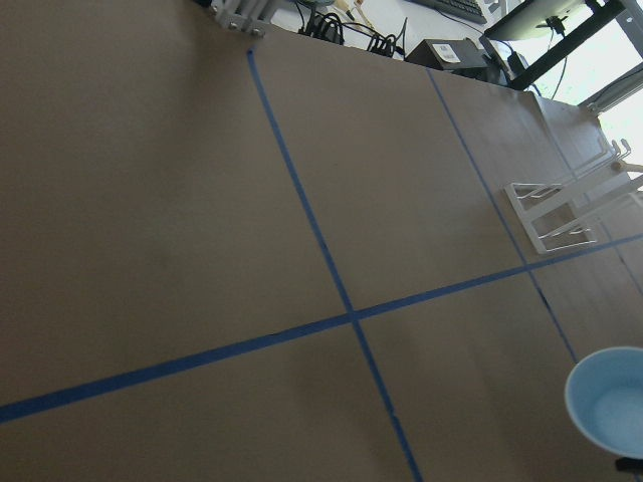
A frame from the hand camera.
Point [188, 174] or point [53, 395]: which one is nearer the camera?
point [53, 395]
What's the camera depth reading for point [352, 77]?
27.1 inches
Say how far point [352, 77] is from point [489, 298].
14.7 inches
What is the Euclidean distance between point [71, 28] and point [633, 405]?
26.0 inches
Check: point [71, 28] nearer than 24 inches to camera?
yep
Which has the larger distance to the camera, point [633, 405] or point [141, 390]?
point [633, 405]
